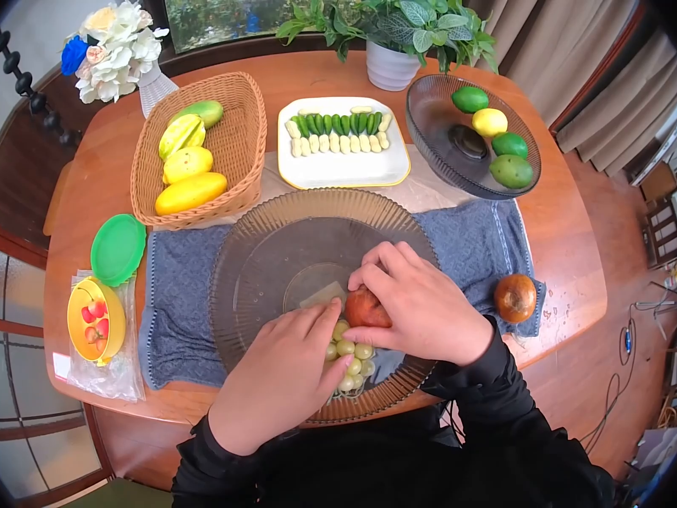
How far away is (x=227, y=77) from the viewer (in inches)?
14.56

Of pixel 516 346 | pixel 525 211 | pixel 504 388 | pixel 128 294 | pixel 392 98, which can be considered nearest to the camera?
pixel 504 388

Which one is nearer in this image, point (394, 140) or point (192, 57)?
point (394, 140)

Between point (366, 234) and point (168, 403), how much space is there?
1.301 ft

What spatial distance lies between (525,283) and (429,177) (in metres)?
0.234

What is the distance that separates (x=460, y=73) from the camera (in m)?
0.544

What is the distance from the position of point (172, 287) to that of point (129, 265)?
0.093 meters

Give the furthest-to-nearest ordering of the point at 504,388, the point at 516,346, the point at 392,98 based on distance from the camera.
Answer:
the point at 392,98 > the point at 516,346 > the point at 504,388

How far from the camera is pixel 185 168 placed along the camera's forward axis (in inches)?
12.67

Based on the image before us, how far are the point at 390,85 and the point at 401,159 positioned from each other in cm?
22.4

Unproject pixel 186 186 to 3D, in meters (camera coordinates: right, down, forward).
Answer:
(-0.205, -0.091, 0.301)

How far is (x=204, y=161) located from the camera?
13.33 inches

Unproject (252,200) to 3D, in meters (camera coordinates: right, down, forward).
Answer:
(-0.124, -0.076, 0.356)

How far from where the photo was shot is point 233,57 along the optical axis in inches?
21.18

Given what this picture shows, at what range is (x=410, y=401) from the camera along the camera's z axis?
31.5 centimetres

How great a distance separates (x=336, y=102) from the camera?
41.2cm

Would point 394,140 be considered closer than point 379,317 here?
No

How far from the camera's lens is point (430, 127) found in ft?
1.249

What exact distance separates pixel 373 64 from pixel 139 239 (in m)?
0.540

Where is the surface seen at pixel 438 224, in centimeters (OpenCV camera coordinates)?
(15.7, -4.5, 38.7)

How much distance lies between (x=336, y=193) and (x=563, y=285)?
19.29 inches

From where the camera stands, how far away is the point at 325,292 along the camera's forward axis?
334 millimetres

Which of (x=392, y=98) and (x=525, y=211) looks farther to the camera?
(x=392, y=98)
